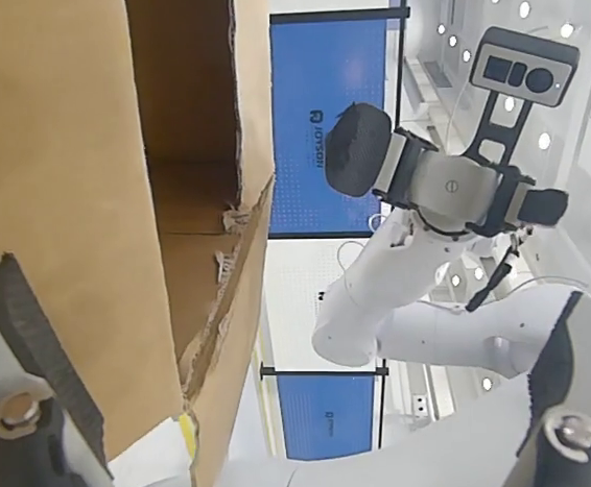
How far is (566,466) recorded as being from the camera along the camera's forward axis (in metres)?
0.07

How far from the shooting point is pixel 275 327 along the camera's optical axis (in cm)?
423.0

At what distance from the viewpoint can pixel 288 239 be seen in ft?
12.45

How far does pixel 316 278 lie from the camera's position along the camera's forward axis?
12.976 feet

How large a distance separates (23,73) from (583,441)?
0.13 m

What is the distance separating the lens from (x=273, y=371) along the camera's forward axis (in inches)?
168.11

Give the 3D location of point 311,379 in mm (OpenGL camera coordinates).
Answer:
(131, -1102, -4009)

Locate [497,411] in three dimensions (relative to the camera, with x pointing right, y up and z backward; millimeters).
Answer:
(203, -169, -486)

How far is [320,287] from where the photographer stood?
399.1 centimetres

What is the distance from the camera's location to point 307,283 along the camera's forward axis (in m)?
3.98

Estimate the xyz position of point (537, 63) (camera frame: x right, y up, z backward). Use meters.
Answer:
(0.165, 0.123, -0.340)

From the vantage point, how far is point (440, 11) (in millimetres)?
7052

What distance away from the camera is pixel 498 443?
1.459ft
